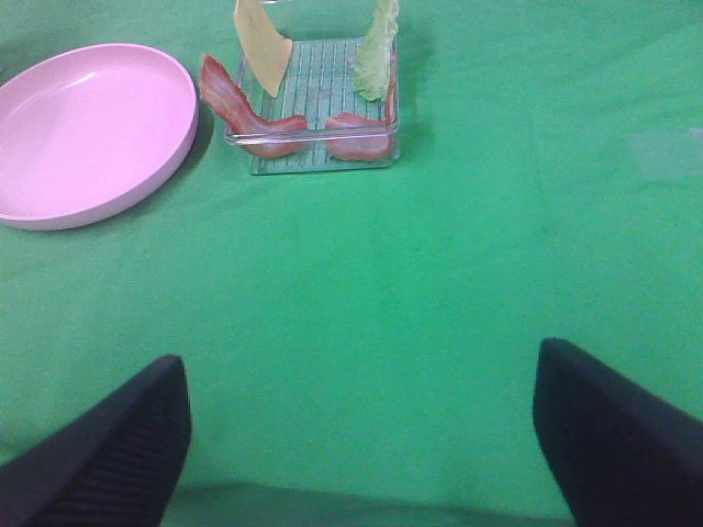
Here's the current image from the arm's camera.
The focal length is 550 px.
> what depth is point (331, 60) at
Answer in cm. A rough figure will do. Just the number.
52
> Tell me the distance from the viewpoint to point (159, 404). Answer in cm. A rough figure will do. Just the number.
10
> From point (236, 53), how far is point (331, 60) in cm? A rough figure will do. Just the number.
10
